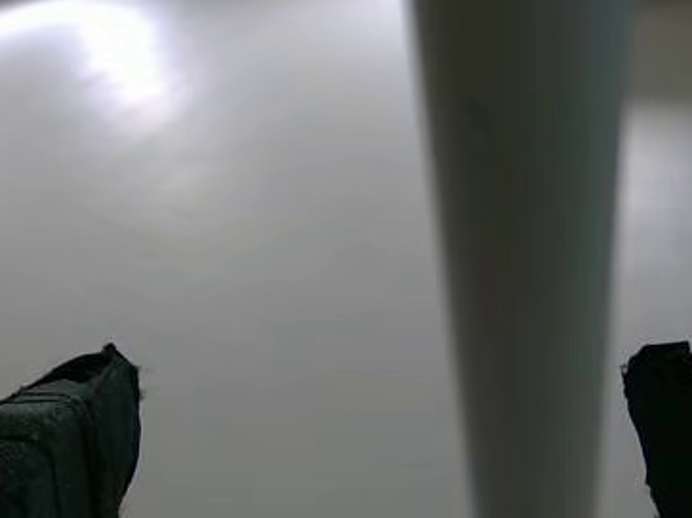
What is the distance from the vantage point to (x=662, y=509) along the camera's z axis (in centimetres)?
9.4

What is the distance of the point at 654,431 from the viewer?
96mm

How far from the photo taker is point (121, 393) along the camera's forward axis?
0.312ft

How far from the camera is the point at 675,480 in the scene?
0.09 meters

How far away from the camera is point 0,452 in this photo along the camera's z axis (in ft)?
0.24
